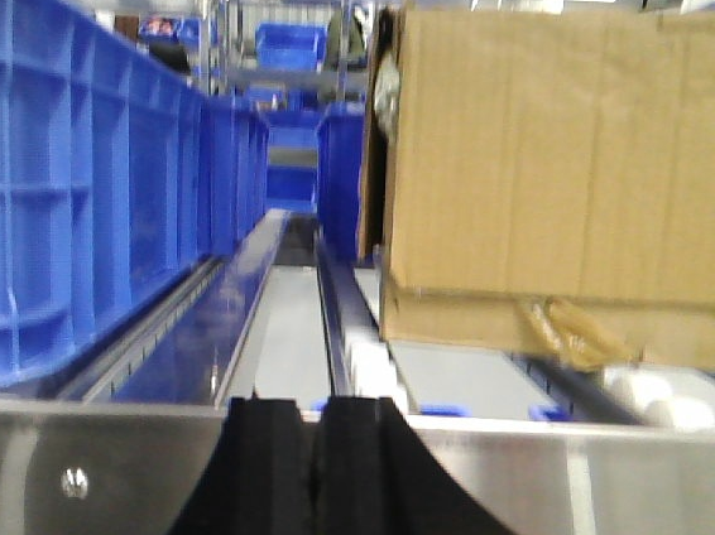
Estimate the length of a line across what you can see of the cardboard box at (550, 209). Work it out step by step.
Actual span ≈ 19.2 cm
Edges: (546, 355), (557, 15)
Span in the image = √((557 - 546)² + (355 - 15)²) = 340 px
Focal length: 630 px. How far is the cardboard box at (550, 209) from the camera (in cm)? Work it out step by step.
Depth = focal length × actual span / span in the image = 630 × 19.2 / 340 = 35.6 cm
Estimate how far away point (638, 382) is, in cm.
35.5
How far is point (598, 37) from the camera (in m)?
0.35
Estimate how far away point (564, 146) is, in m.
0.36
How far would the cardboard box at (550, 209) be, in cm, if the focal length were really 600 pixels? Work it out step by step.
Depth = focal length × actual span / span in the image = 600 × 19.2 / 340 = 33.9 cm
